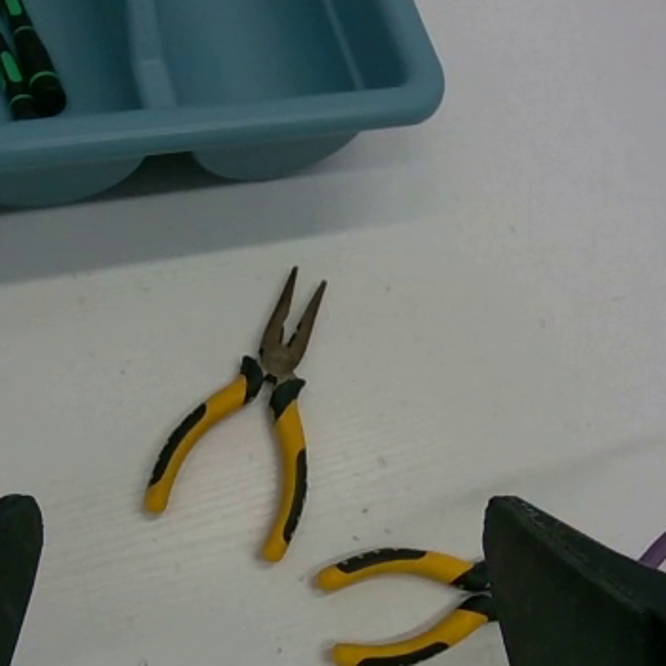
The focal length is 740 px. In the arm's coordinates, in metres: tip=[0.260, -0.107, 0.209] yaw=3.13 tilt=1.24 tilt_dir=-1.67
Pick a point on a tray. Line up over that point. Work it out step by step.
Tray: pixel (248, 69)
Where the gripper would land: (167, 614)
Offset right in the image ~ 0.027 m
Offset up in the image ~ 0.311 m
Image right, in the arm's axes = (cos(yaw), sin(yaw)) = (cos(3.13), sin(3.13)) = (-1.000, 0.012)
Image up, in the arm's axes = (-sin(yaw), cos(yaw)) = (-0.012, -1.000)
Move = offset right * image right + offset up * image up = 0.027 * (-1.000, 0.012) + 0.311 * (-0.012, -1.000) = (-0.031, -0.311) m
Goal = tip + move = (0.260, -0.107) + (-0.031, -0.311) = (0.229, -0.418) m
Length of the move = sqrt((-0.031)**2 + (-0.311)**2) = 0.313 m
Already lined up (within 0.02 m)? 0.313 >= 0.02, so no
